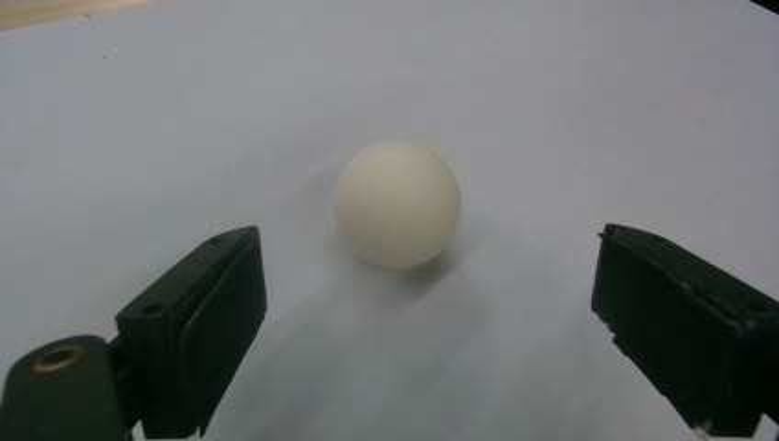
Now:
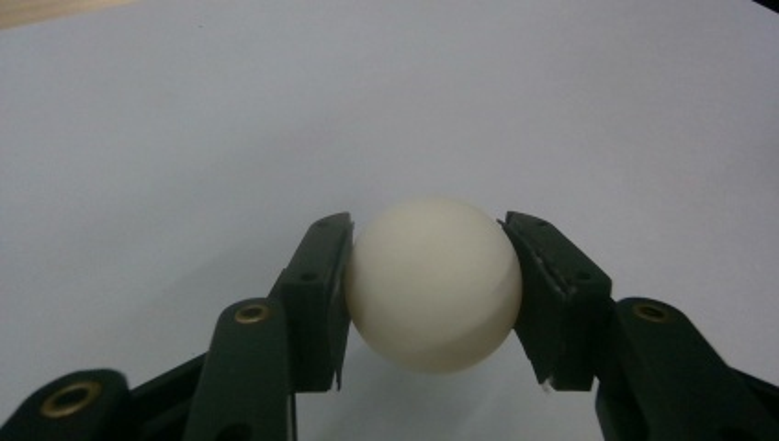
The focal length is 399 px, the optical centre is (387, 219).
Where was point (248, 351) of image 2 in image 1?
on the gripper
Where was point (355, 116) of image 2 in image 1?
[279, 180]
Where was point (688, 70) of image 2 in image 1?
[718, 113]
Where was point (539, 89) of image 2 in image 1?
[528, 139]
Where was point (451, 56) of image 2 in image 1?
[418, 95]
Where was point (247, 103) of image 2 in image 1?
[137, 162]
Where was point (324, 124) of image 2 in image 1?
[235, 191]
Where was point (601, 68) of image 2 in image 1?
[609, 111]
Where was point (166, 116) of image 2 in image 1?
[20, 181]
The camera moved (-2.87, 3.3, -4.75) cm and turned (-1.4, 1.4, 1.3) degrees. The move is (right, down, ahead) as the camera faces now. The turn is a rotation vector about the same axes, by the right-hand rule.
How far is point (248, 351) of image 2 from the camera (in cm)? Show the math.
In image 1: it moves with the camera, so can't triangulate
Estimated depth ≈ 5.8 cm
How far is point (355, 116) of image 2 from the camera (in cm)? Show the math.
In image 1: (279, 180)
Lens distortion: small
Corrected for the turn = (279, 180) rotated by (1.4, -1.4, -1.3) degrees = (267, 172)
Shift in x = 267 − 355 = -88 px
Pixels from centre = 267 − 387 = -120 px
Depth = (focal length × move right − pixels from centre × move ahead) / shift = (399 × (-2.87) − (-120) × (-4.75)) / (-88) = (-1145.13 − 570) / (-88) = -1715.13 / (-88) = 19.5 cm
